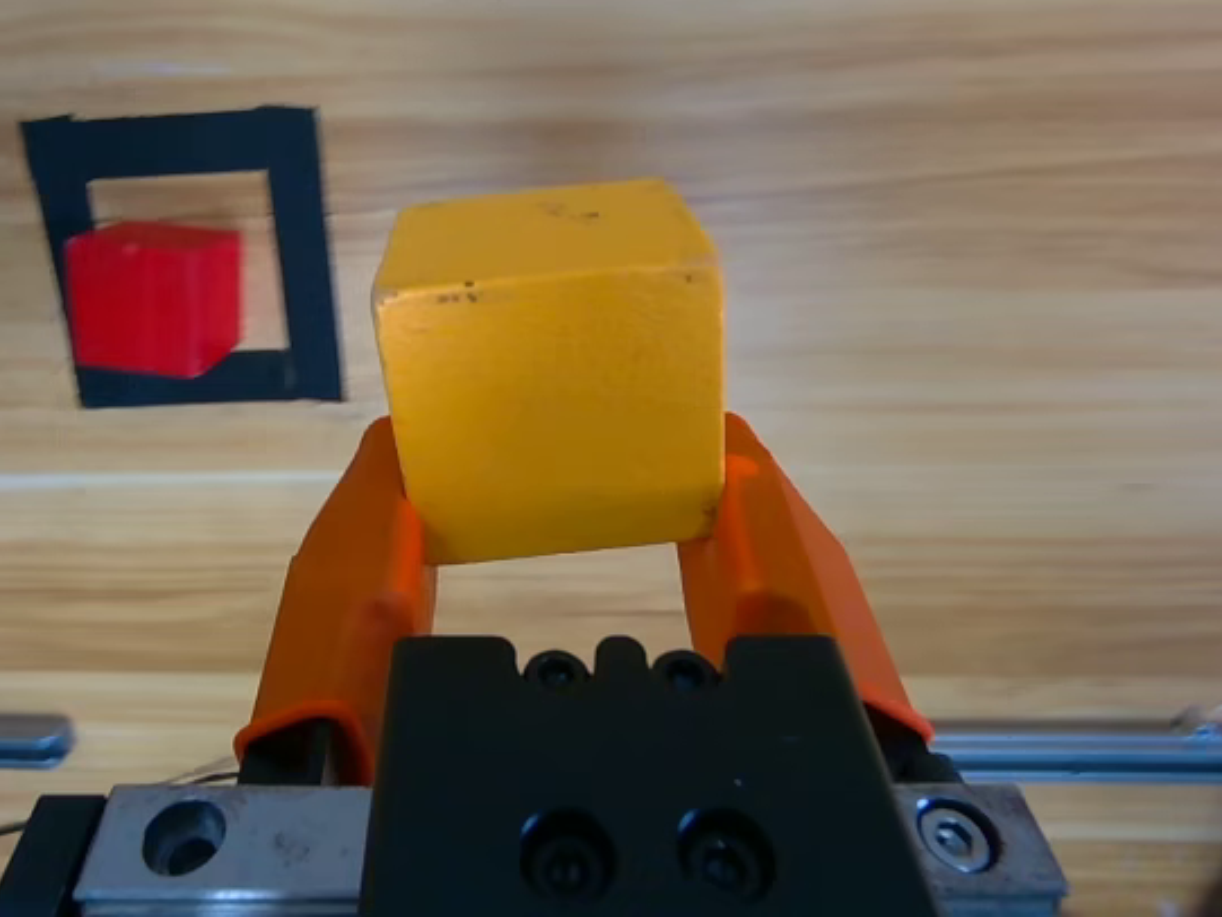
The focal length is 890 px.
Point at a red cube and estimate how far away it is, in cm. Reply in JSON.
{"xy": [152, 294], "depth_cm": 26.5}
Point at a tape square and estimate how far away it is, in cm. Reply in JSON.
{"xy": [301, 260], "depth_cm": 30.5}
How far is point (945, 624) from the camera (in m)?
0.34
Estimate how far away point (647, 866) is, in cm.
6.4
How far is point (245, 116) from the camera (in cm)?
28.9
